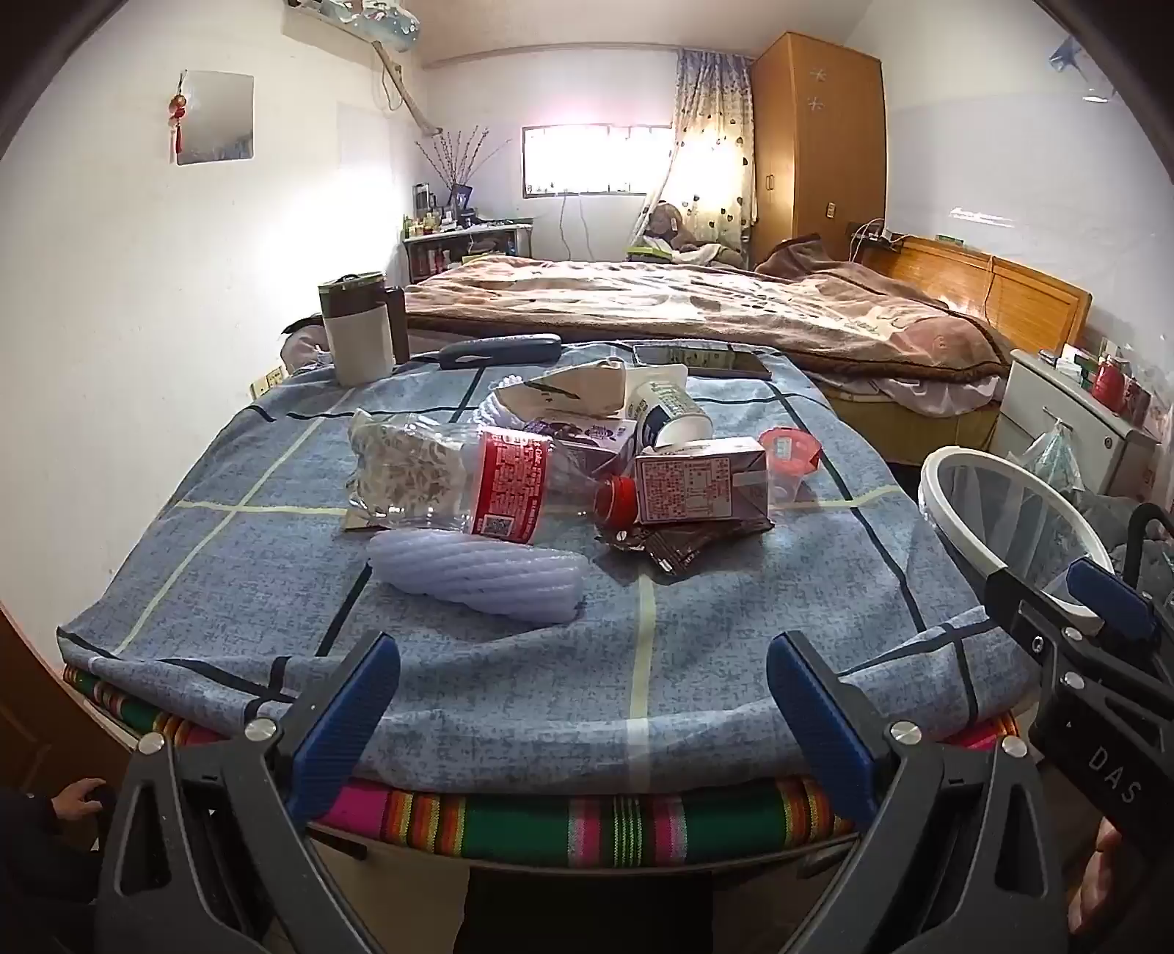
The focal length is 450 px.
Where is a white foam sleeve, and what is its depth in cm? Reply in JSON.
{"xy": [478, 577], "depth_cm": 19.9}
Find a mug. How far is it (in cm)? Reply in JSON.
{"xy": [356, 331], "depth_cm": 44.4}
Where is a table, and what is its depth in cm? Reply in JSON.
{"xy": [661, 705], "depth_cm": 16.7}
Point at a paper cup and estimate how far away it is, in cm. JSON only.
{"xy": [665, 412], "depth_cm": 29.3}
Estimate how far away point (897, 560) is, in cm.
22.5
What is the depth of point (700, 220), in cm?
237.1
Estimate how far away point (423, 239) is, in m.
2.183
